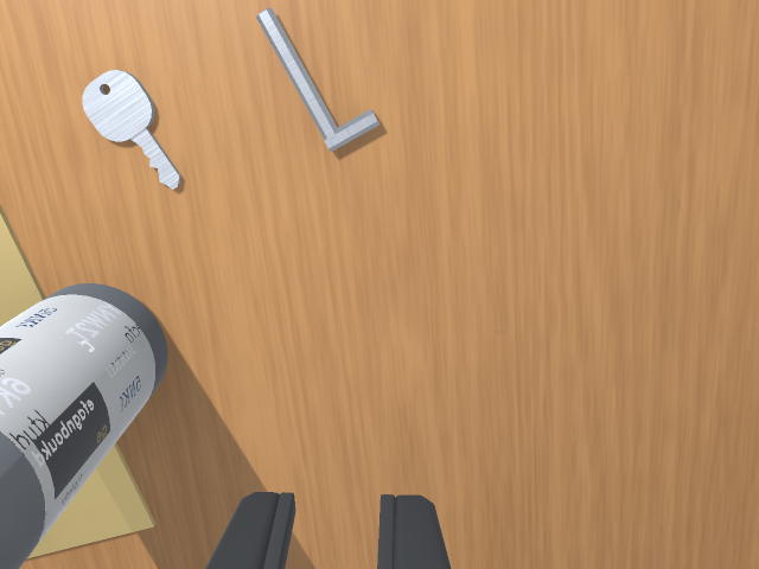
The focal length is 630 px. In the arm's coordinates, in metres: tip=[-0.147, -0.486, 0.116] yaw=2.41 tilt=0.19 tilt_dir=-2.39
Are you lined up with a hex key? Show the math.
Hex key: pixel (308, 89)
Spot straight below the gripper: (371, 243)
Gap right in the image ≈ -0.023 m
Gap up in the image ≈ 0.060 m
Image right, in the arm's axes = (cos(yaw), sin(yaw)) = (cos(2.41), sin(2.41)) = (-0.744, 0.668)
Image up, in the arm's axes = (-sin(yaw), cos(yaw)) = (-0.668, -0.744)
Move = gap right × image right + gap up × image up = -0.023 × (-0.744, 0.668) + 0.060 × (-0.668, -0.744) = (-0.023, -0.060) m
Target = tip + move = (-0.147, -0.486) + (-0.023, -0.060) = (-0.170, -0.546) m
Length of the move = √((-0.023)² + (-0.060)²) = 0.064 m
Lined up (within 0.02 m)? 0.064 ≥ 0.02, so no
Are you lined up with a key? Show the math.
Key: pixel (127, 117)
Spot straight below the gripper: (371, 243)
Gap right in the image ≈ -0.093 m
Gap up in the image ≈ 0.050 m
Image right, in the arm's axes = (cos(yaw), sin(yaw)) = (cos(2.41), sin(2.41)) = (-0.744, 0.668)
Image up, in the arm's axes = (-sin(yaw), cos(yaw)) = (-0.668, -0.744)
Move = gap right × image right + gap up × image up = -0.093 × (-0.744, 0.668) + 0.050 × (-0.668, -0.744) = (0.036, -0.099) m
Target = tip + move = (-0.147, -0.486) + (0.036, -0.099) = (-0.111, -0.585) m
Length of the move = √(0.036² + (-0.099)²) = 0.105 m
Lined up (within 0.02 m)? 0.105 ≥ 0.02, so no
